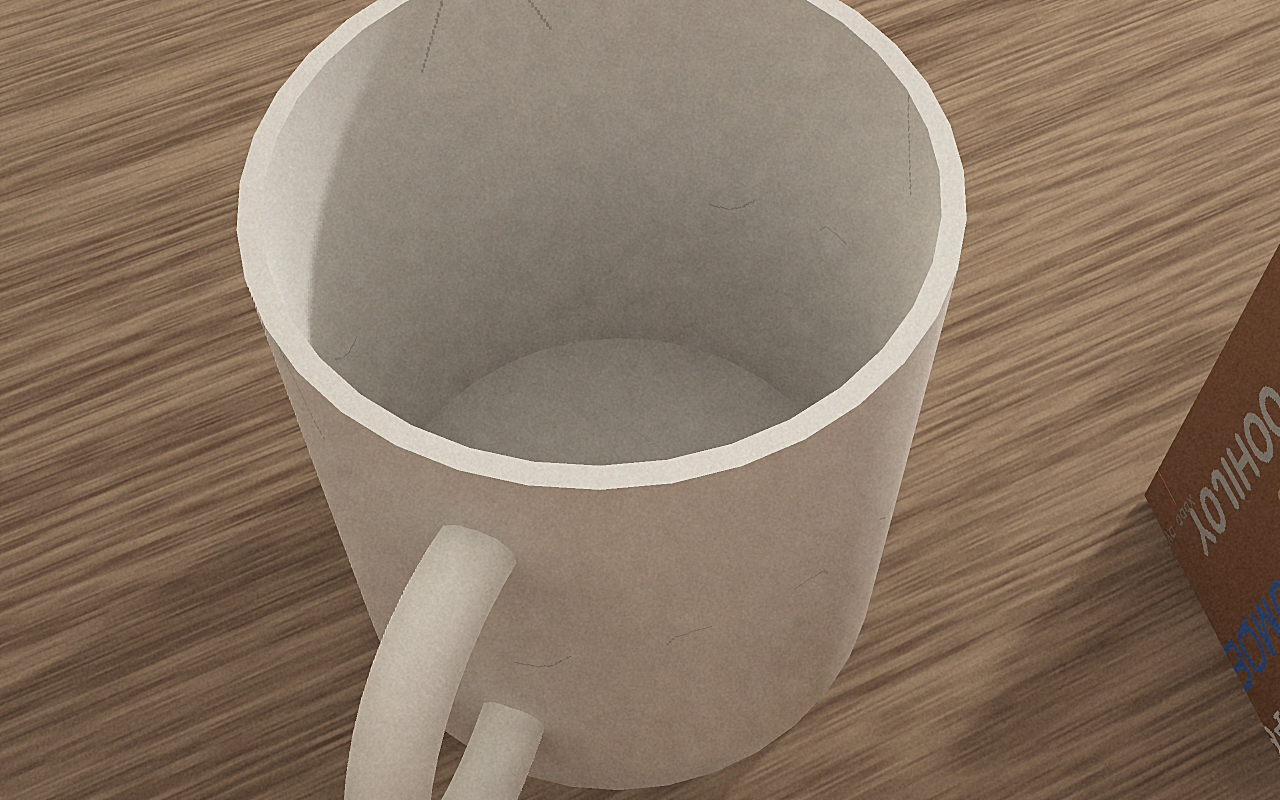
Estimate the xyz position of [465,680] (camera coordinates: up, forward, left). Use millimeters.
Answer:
(-41, 216, 25)

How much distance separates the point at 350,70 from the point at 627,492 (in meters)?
0.078

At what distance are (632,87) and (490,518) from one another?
8.7 cm

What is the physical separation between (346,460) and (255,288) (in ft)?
0.075

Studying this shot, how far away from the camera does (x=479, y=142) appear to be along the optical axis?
23.2cm

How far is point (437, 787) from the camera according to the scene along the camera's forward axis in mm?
240

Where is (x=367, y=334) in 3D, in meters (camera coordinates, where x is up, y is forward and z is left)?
(0.010, 0.237, 0.043)

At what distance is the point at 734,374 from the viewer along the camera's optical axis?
0.916 ft

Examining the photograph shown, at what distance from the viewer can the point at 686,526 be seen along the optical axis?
16.9 cm

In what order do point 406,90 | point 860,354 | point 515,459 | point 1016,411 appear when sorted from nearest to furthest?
point 515,459
point 406,90
point 860,354
point 1016,411

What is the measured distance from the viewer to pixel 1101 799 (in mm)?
238

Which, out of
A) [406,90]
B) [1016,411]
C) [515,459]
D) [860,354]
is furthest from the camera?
[1016,411]

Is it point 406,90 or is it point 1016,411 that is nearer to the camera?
point 406,90

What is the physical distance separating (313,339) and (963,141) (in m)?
0.162

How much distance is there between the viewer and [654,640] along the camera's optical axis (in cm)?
19.3

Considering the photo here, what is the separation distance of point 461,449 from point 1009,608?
12.8 cm

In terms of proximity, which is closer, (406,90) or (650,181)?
(406,90)

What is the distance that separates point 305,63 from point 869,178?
0.260 ft

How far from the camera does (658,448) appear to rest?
0.887 feet

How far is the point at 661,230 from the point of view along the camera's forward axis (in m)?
0.257

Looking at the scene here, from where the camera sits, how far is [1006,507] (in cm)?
26.7

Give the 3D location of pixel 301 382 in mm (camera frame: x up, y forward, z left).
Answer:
(2, 171, 39)
